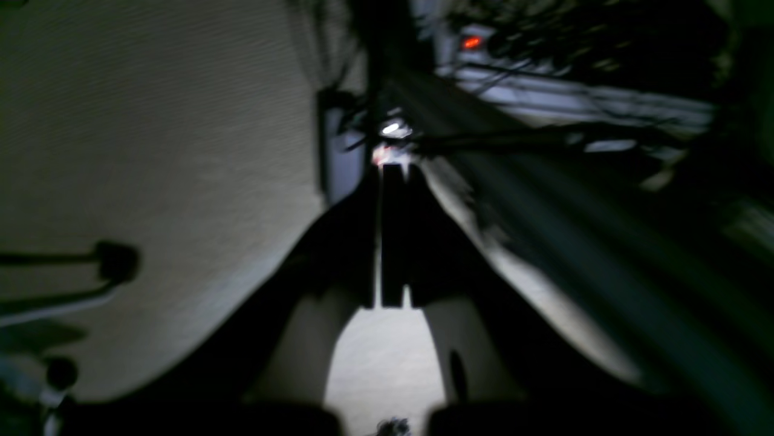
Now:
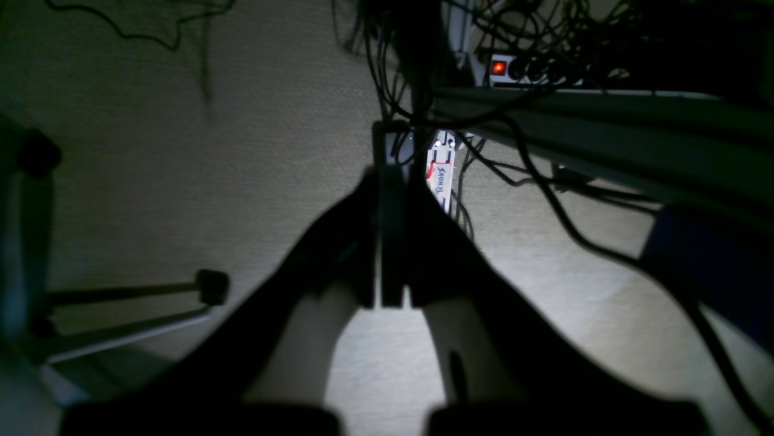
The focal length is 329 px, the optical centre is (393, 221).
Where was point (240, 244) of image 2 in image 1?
[148, 218]
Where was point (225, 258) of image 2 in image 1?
[130, 230]
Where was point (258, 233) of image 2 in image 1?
[171, 207]
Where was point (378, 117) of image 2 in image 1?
[321, 85]
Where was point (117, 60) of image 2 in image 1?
out of view
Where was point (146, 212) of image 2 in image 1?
[20, 171]
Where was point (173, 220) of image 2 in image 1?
[59, 183]
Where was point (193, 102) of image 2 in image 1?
[68, 35]
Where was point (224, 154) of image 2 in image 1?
[118, 109]
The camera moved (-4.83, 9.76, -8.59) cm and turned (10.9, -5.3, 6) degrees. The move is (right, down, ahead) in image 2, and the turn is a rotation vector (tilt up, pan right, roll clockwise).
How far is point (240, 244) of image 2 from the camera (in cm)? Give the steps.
Same point in image 1: (148, 218)
Lens distortion: small
With the camera's turn undone = (148, 218) rotated by (-10.9, 5.3, -6) degrees = (192, 303)
Parallax in y = 303 - 244 = 59 px
Pixels from centre = 303 - 221 = 82 px
Depth = (focal length * move down - pixels from centre * move ahead) / parallax = (329 * 9.76 - 82 * (-8.59)) / 59 = (3211.04 - (-704.38)) / 59 = 3915.42 / 59 = 66.4 cm
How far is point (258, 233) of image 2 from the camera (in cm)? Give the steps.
Same point in image 1: (171, 207)
Lens distortion: small
With the camera's turn undone = (171, 207) rotated by (-10.9, 5.3, -6) degrees = (213, 290)
Parallax in y = 290 - 233 = 57 px
Pixels from centre = 290 - 221 = 69 px
Depth = (focal length * move down - pixels from centre * move ahead) / parallax = (329 * 9.76 - 69 * (-8.59)) / 57 = (3211.04 - (-592.71)) / 57 = 3803.75 / 57 = 66.7 cm
